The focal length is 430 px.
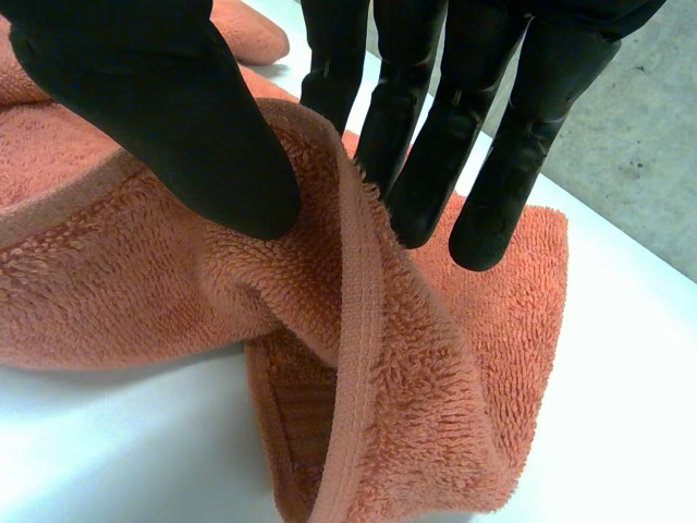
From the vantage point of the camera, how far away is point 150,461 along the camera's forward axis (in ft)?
0.532

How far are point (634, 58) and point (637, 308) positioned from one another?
0.325 m

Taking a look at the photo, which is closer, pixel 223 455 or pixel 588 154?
pixel 223 455

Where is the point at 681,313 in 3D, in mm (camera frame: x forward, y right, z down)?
(446, 353, 58)

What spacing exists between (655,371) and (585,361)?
75 millimetres

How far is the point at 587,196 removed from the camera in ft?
1.946

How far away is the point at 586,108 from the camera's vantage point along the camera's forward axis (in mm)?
570

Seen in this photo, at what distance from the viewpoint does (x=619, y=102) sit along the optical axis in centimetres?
54.6

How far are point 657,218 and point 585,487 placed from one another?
0.440 metres

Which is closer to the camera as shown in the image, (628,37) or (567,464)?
(567,464)

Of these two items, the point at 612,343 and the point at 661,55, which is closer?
the point at 612,343

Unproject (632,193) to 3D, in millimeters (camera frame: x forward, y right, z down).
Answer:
(560, 379, -85)

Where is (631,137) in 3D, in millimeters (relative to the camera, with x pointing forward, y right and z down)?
(547, 369, -155)

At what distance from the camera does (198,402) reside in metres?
0.181

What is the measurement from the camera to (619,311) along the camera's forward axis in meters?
0.399

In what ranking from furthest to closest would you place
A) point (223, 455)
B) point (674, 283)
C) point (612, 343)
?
point (674, 283), point (612, 343), point (223, 455)

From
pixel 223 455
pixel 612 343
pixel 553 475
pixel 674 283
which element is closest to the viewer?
pixel 223 455

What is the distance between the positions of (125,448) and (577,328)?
0.337 metres

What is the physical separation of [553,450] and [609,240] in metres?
0.363

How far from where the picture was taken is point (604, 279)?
435mm

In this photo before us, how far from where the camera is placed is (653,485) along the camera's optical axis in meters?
0.267

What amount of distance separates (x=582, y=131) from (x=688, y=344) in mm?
311

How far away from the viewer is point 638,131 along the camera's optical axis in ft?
1.771
